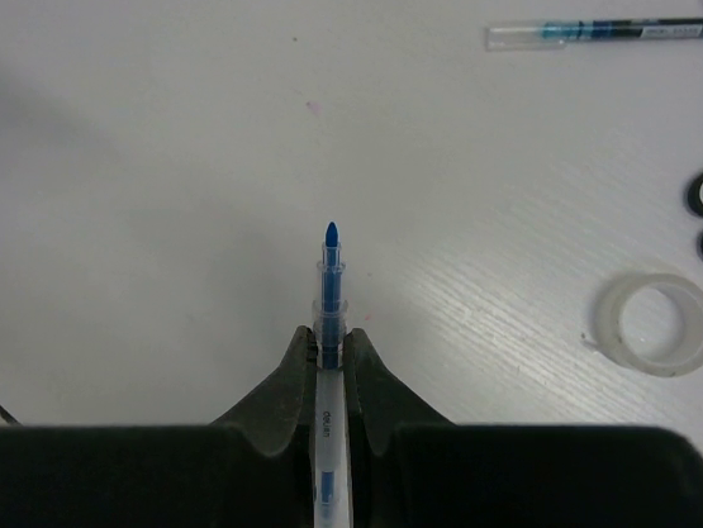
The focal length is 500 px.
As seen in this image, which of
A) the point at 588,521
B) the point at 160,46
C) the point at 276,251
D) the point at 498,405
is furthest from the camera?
the point at 160,46

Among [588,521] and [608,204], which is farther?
[608,204]

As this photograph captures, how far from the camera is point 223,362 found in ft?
0.93

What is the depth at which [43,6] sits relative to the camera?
0.32 m

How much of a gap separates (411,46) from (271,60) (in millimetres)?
84

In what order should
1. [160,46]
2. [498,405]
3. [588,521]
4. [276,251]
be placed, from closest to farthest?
1. [588,521]
2. [498,405]
3. [276,251]
4. [160,46]

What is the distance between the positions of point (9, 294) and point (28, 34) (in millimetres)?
173

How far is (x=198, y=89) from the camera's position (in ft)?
1.00

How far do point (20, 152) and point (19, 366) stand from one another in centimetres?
13.7

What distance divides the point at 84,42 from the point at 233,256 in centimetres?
17.7

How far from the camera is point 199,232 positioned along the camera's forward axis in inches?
11.59

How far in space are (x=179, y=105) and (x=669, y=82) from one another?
28.2 centimetres

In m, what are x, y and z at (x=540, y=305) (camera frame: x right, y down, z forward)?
(0.101, 0.022, 0.268)

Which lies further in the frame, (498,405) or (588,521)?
(498,405)

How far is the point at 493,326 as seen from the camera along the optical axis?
270 millimetres

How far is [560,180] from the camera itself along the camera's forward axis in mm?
274

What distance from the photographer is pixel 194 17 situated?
0.31m

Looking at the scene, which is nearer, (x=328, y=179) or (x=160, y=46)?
(x=328, y=179)

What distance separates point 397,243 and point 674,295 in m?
0.14

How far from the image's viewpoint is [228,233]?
292 millimetres

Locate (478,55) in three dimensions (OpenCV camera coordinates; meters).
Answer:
(0.073, -0.120, 0.287)

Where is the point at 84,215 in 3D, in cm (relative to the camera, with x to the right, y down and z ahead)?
(-16.6, -3.0, 30.4)

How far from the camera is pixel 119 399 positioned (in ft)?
0.95
